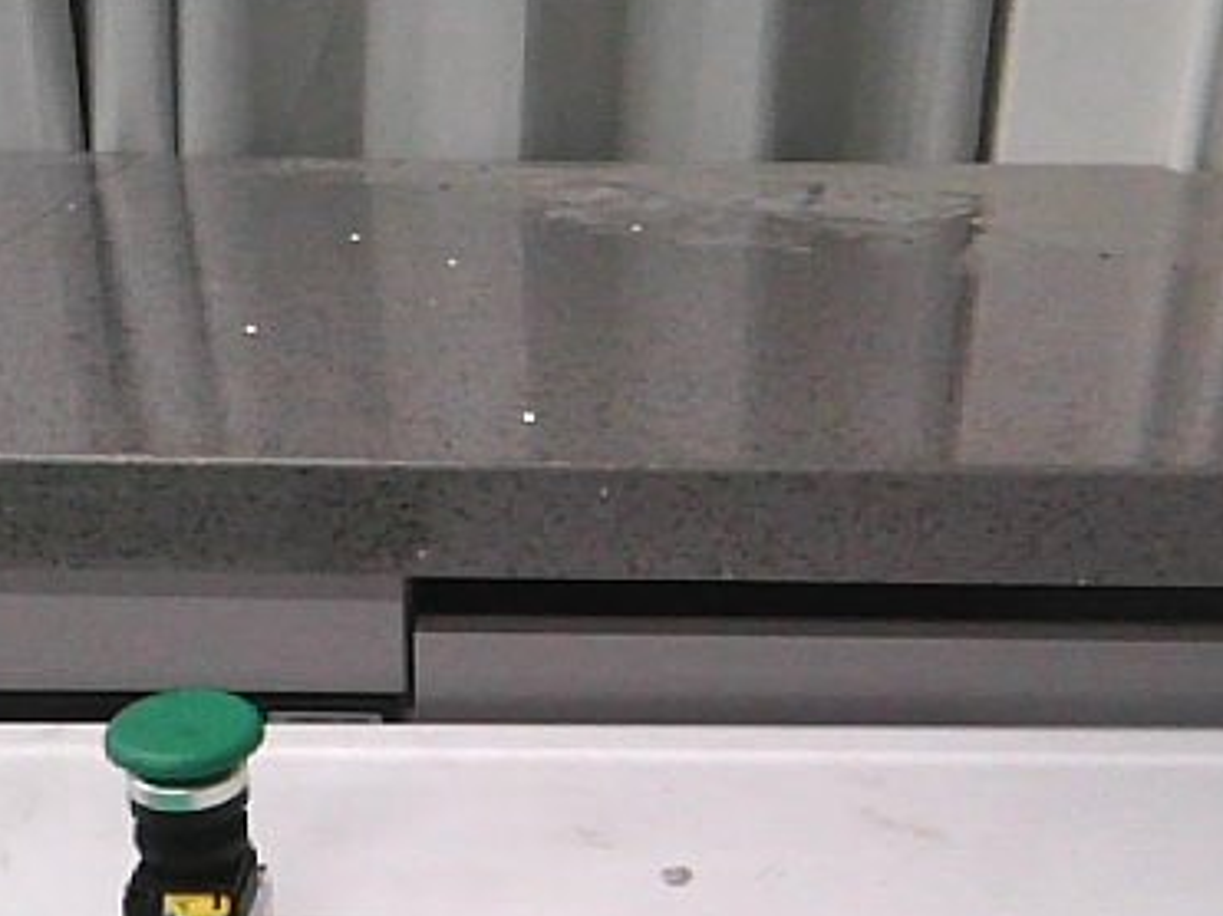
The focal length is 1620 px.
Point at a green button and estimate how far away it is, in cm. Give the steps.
Pixel: (189, 733)
Edge pixels: (107, 736), (262, 736)
Size in pixels = 262 − 107 = 155 px
Actual size ≈ 3.7 cm
Depth = focal length × actual size ÷ size in pixels = 1620 × 3.7 ÷ 155 = 38.7 cm
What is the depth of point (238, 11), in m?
1.05
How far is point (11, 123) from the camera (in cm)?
107.1
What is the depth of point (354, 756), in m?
0.54
